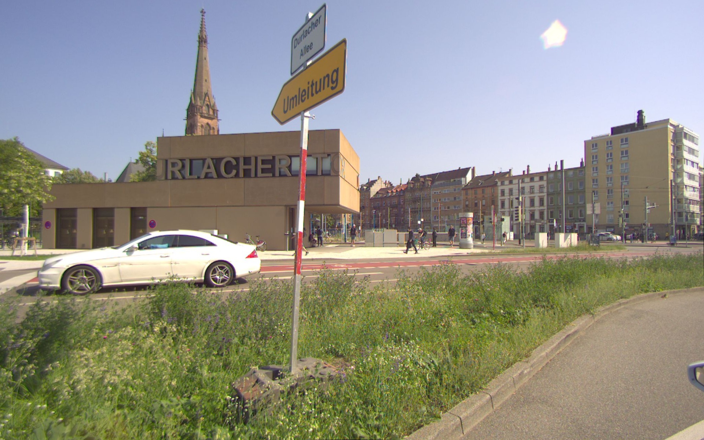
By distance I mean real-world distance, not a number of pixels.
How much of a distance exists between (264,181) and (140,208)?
9155 millimetres

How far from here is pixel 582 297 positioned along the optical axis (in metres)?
6.46

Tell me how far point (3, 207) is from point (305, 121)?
102125 mm

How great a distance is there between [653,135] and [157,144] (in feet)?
305

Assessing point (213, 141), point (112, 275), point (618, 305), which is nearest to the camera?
point (618, 305)

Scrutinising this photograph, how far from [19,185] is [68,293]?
15.0m

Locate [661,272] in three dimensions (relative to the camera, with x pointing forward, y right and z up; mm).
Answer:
(8740, 7432, -1152)

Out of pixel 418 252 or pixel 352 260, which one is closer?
pixel 352 260

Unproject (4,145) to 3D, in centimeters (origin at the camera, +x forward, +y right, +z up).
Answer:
(7576, -7355, 1562)

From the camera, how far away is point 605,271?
8.96 meters

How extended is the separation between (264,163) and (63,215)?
15829 millimetres

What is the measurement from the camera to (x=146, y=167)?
73.5 metres

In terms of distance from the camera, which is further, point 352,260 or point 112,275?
point 352,260

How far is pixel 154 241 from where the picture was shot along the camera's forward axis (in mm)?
8617

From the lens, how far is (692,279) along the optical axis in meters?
9.16

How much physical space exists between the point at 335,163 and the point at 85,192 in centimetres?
1812

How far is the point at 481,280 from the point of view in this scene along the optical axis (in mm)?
8049

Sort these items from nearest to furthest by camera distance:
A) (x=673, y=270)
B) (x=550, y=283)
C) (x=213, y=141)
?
(x=550, y=283)
(x=673, y=270)
(x=213, y=141)

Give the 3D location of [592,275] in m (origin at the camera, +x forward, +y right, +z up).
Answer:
(7.75, 5.10, -1.10)

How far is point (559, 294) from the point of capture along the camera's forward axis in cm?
610

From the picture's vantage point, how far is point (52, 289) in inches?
315

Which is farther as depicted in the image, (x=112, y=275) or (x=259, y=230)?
(x=259, y=230)

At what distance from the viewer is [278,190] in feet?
76.9
